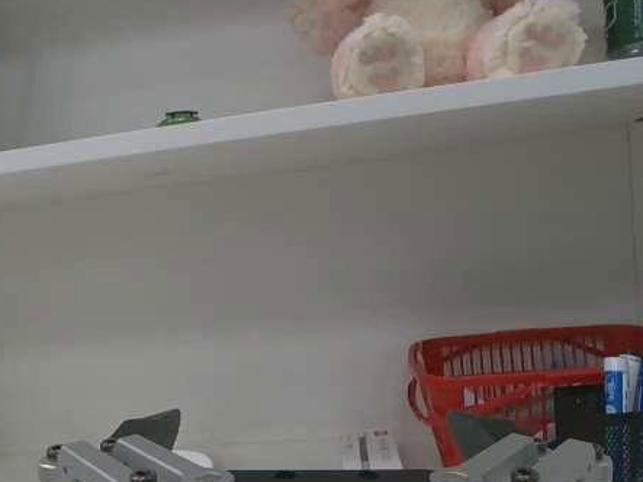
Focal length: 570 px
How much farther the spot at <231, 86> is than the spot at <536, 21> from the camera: 9.5 inches.
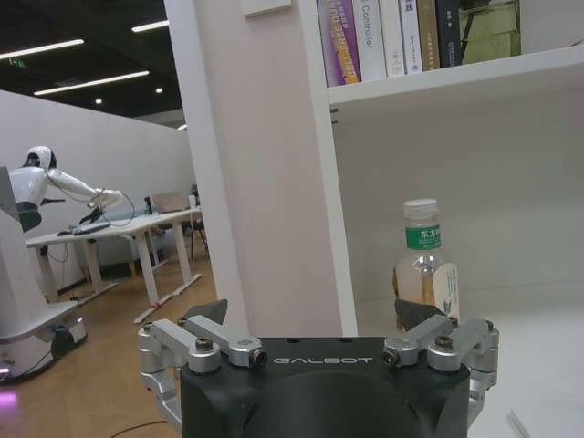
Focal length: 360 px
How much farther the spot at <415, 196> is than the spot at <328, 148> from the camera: 9.0 inches.
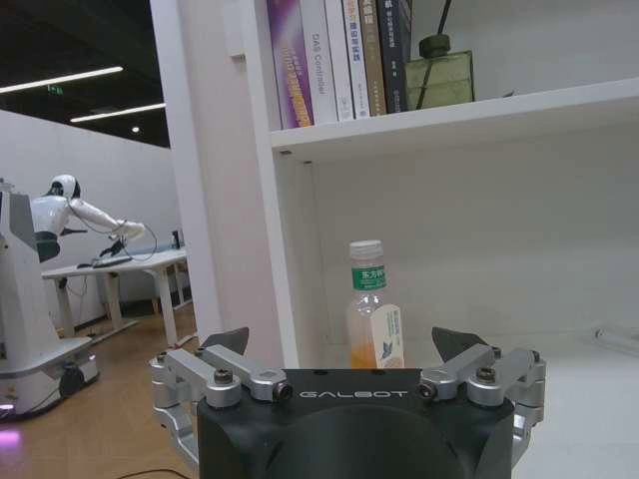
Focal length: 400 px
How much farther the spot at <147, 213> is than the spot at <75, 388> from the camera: 105.0 inches.
